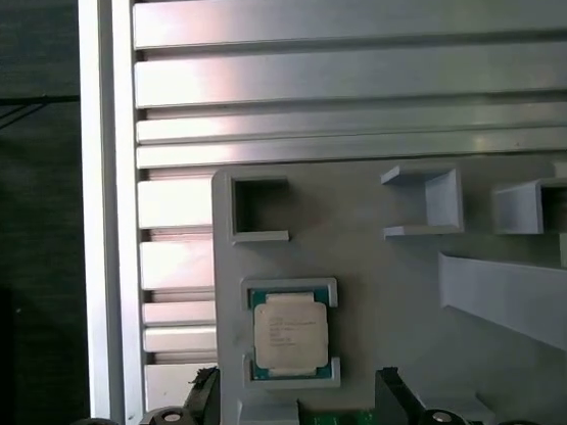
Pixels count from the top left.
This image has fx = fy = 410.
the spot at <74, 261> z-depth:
1.09 meters
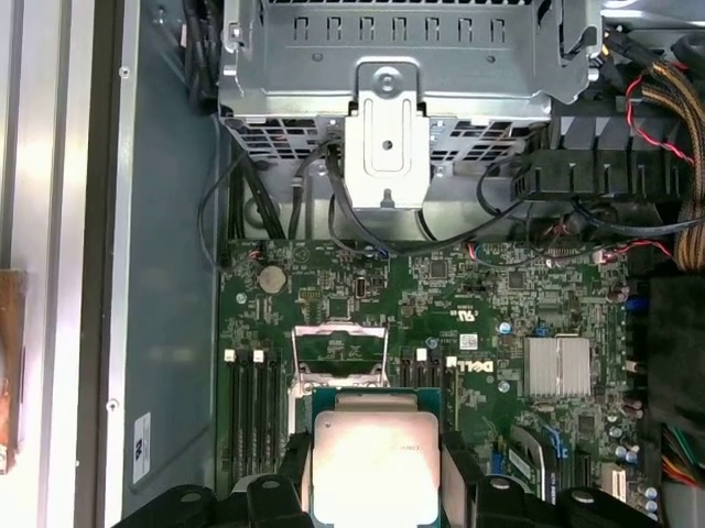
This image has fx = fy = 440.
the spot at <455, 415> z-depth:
0.32 meters
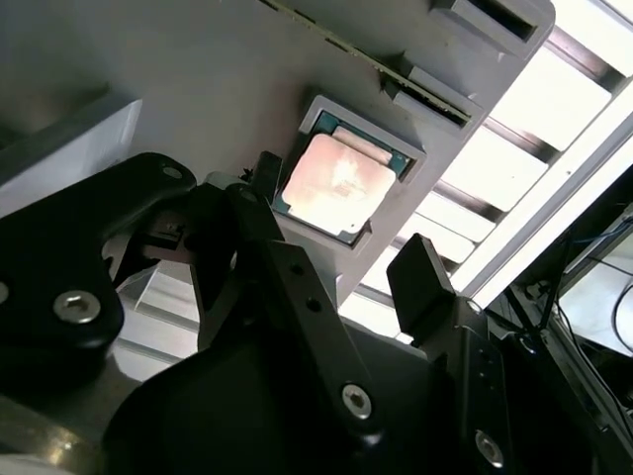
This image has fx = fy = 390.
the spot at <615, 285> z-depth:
1.15 meters
